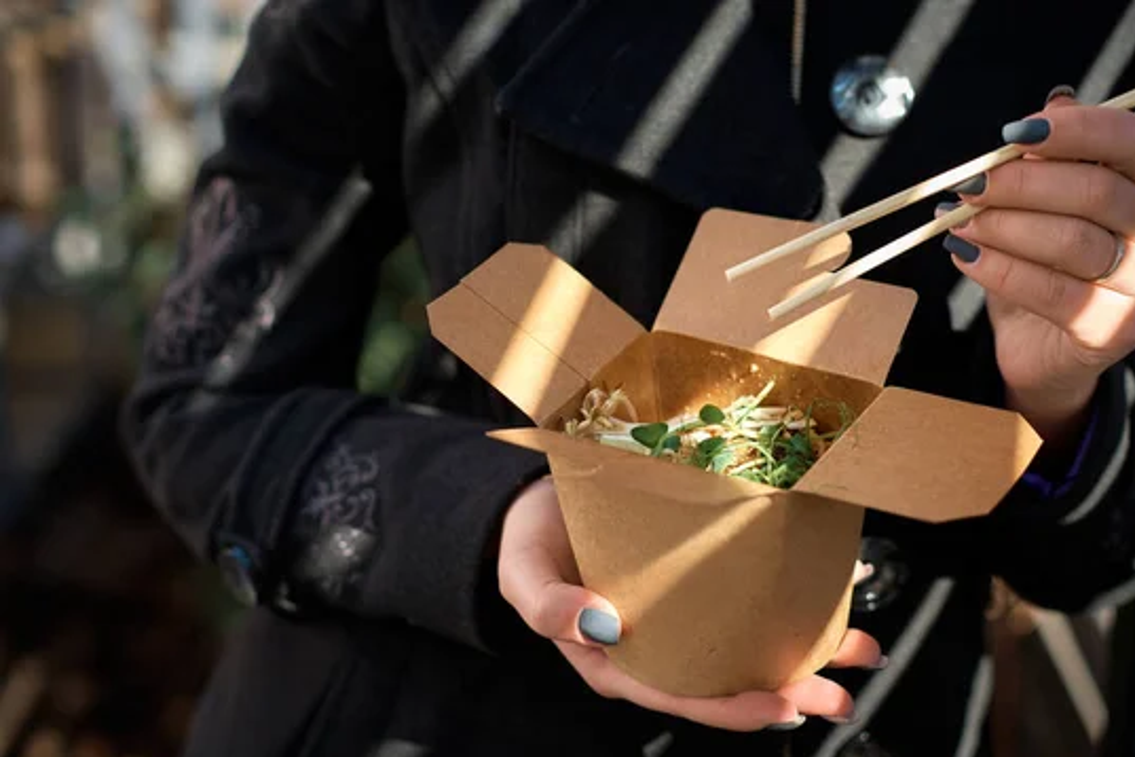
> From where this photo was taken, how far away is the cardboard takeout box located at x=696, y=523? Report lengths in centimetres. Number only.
66.0
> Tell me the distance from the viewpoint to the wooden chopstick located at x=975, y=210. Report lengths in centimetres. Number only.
65.1
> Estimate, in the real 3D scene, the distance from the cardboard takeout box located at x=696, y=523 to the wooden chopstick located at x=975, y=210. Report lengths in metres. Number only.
0.136
